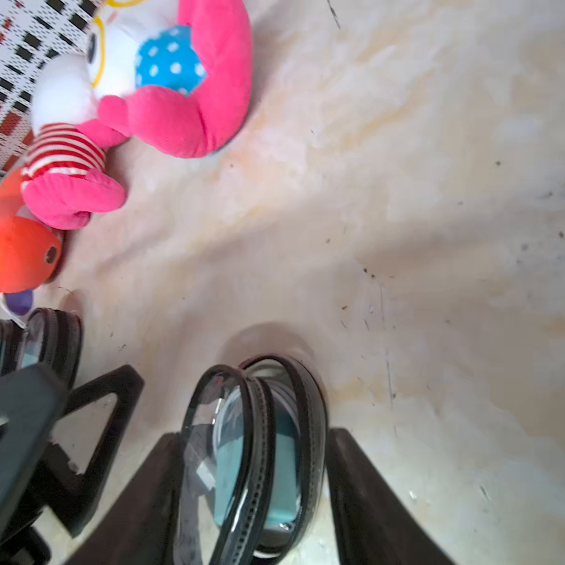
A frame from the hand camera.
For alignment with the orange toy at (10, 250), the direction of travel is left.
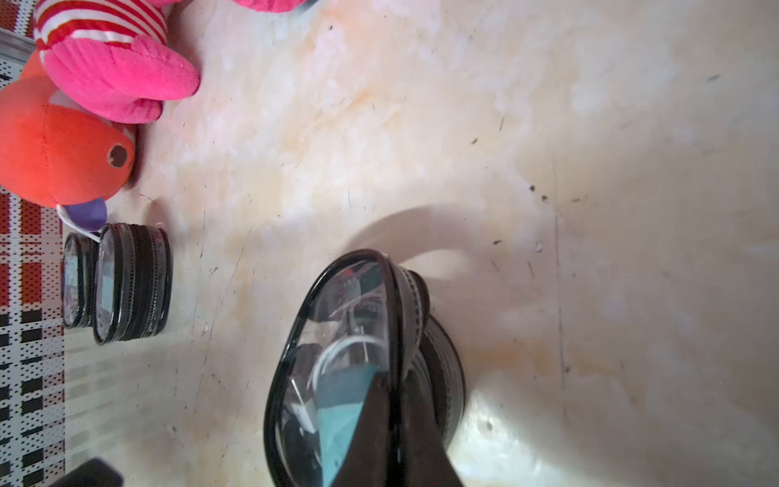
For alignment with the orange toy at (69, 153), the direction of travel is left.
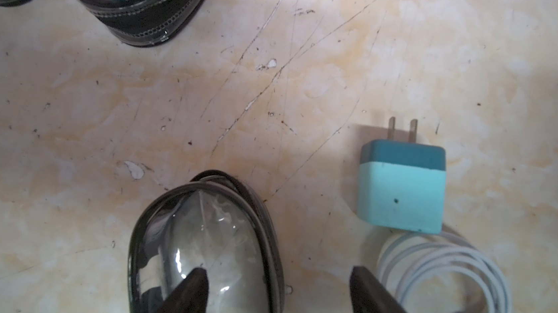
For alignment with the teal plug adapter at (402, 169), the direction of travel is right.
